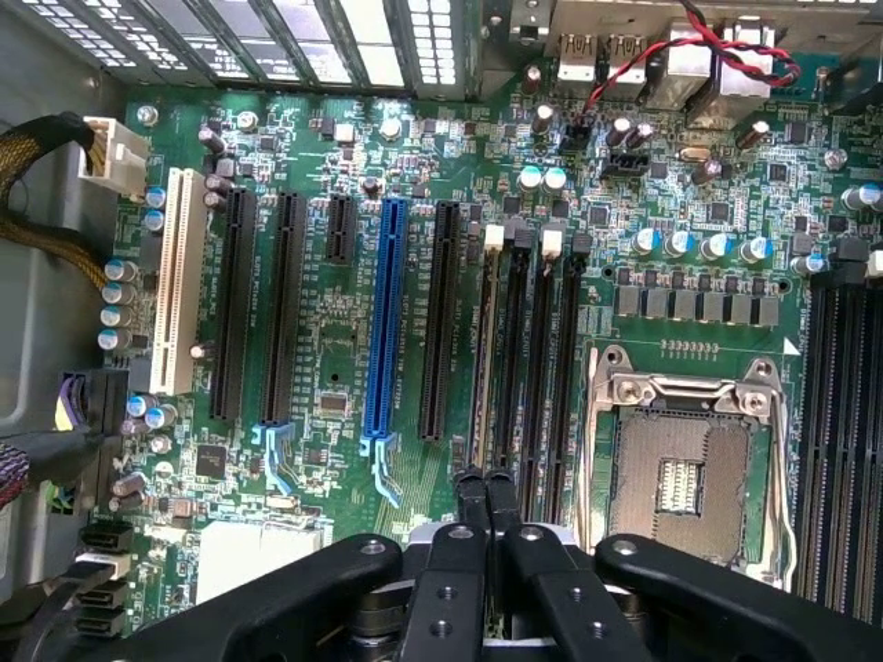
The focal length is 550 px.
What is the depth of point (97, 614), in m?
0.209
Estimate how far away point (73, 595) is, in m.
0.195
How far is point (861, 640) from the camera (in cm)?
7.4
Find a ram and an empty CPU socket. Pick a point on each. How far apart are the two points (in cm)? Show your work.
Ram: at (482, 360), depth ≈ 20.7 cm
Empty CPU socket: at (685, 476), depth ≈ 20.3 cm
Gap in the image plane ≈ 8.8 cm
Depth gap = 20.7 - 20.3 = 0.4 cm
Total distance = √(gap in the image plane² + depth gap²) = √(8.8² + 0.4²) = 8.8 cm
